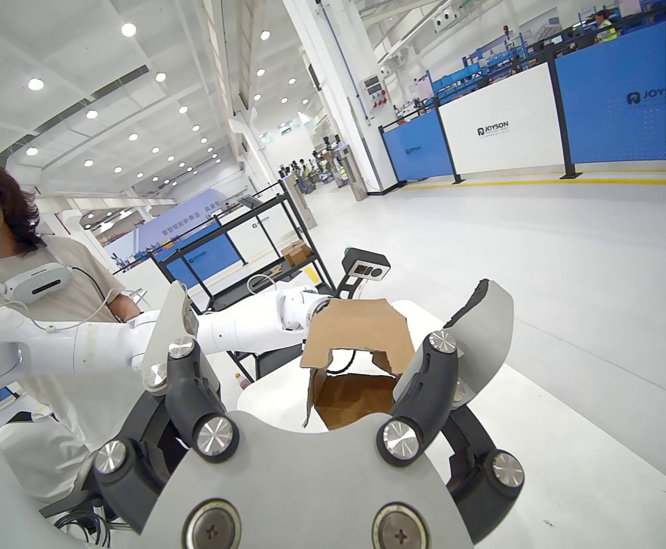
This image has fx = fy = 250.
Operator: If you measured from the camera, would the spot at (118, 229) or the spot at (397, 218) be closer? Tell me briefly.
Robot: I'd say the spot at (397, 218).
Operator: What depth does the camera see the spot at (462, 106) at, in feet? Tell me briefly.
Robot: 9.2 ft from the camera.
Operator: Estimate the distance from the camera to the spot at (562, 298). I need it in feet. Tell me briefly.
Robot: Around 4.0 ft.
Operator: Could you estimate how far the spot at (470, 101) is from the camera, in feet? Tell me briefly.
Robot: Around 8.8 ft.
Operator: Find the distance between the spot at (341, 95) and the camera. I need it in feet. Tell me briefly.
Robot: Roughly 12.6 ft from the viewpoint.
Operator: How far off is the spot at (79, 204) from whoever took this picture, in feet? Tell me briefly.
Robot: Estimated at 15.6 ft.
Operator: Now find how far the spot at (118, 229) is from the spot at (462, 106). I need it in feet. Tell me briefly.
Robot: Estimated: 21.4 ft.
